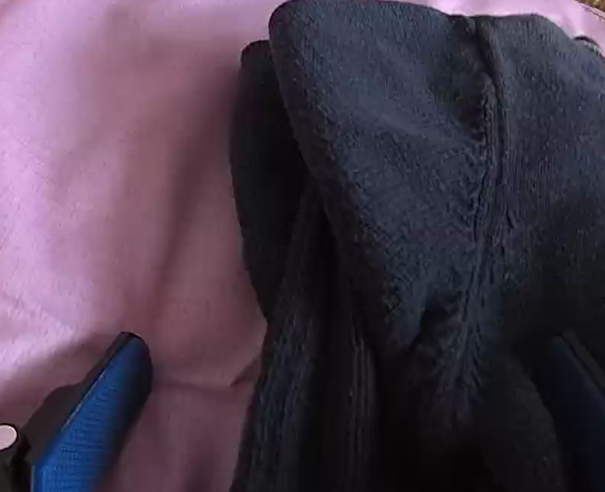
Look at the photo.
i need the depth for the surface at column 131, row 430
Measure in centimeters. Roughly 9.3 cm from the viewpoint.
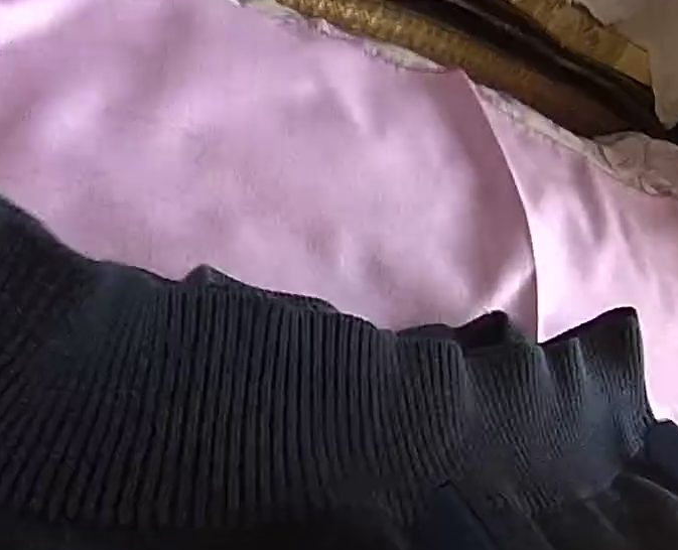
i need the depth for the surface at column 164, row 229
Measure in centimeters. Roughly 17.3 cm from the viewpoint.
